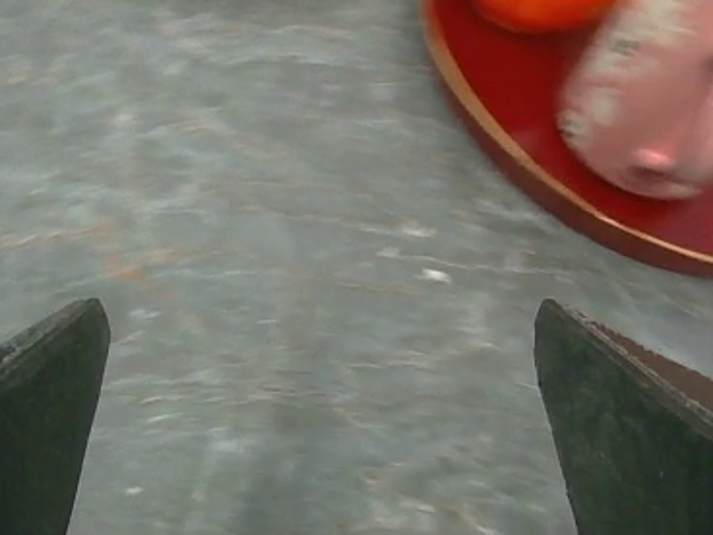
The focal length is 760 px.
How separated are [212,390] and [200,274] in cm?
5.1

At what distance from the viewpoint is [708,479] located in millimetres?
85

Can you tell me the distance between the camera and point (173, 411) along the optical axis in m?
0.288

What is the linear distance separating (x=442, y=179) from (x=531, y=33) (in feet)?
0.402

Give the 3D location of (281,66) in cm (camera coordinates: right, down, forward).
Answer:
(-3.9, -10.4, 38.6)

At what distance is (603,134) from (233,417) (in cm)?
21.9

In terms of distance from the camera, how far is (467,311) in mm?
339

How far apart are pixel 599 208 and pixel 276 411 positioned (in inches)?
7.51

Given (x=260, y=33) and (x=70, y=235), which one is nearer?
(x=70, y=235)

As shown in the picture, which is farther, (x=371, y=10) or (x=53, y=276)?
(x=371, y=10)

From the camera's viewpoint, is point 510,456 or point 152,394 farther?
point 510,456

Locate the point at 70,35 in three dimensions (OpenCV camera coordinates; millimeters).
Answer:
(-143, -115, 365)

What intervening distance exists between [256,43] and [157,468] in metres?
0.222

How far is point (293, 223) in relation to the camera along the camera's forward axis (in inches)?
13.43

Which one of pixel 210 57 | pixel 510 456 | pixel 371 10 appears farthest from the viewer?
pixel 371 10

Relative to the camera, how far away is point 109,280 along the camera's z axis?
308 mm

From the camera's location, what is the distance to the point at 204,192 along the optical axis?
338 mm

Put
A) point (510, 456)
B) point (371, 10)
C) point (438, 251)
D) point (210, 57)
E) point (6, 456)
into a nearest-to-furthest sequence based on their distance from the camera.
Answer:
point (6, 456), point (510, 456), point (438, 251), point (210, 57), point (371, 10)

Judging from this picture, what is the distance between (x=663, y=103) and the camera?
33.3 centimetres

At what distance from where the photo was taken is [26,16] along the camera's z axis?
365 millimetres

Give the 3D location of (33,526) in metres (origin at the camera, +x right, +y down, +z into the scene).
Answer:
(-0.049, 0.039, 0.115)

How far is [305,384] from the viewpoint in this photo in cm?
30.5

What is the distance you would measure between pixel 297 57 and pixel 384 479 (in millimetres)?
218
